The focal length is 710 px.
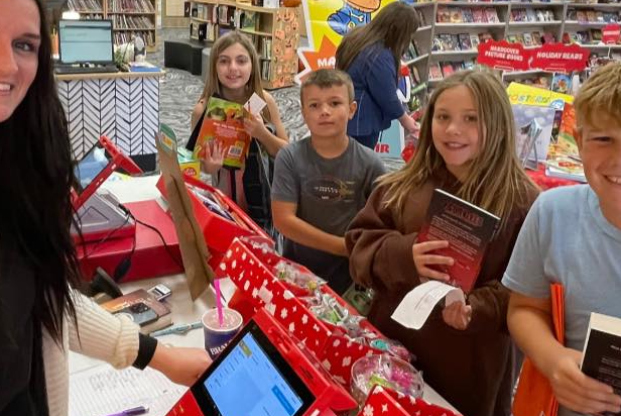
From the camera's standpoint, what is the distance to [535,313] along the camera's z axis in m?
1.56

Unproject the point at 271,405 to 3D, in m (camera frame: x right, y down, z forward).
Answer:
(-0.06, 0.29, 1.04)

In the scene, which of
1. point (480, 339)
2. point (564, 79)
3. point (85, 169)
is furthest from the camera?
point (564, 79)

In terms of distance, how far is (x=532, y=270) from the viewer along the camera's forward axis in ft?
5.19

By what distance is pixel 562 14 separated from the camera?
418 inches

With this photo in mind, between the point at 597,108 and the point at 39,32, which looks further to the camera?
the point at 597,108

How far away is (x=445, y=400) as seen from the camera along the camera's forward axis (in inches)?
74.8

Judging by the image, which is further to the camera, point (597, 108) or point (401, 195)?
point (401, 195)

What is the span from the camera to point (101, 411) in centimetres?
164

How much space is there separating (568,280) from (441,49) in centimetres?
865

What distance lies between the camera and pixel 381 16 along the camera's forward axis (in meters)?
4.20

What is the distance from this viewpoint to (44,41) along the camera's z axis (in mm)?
1076

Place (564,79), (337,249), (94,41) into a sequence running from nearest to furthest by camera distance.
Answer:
(337,249) < (94,41) < (564,79)

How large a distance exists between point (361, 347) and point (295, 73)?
9.57 metres

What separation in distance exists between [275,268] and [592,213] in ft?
2.44

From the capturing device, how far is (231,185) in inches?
139

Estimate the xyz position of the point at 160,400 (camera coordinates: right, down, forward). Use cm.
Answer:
(-37, 47, 170)

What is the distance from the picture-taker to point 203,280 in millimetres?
2086

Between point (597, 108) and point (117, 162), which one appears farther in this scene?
point (117, 162)

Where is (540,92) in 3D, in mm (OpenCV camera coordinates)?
(1354, -673, 4435)

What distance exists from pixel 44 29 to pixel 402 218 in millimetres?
1315

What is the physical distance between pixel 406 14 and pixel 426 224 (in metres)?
2.67

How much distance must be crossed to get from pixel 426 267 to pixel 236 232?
0.55 meters
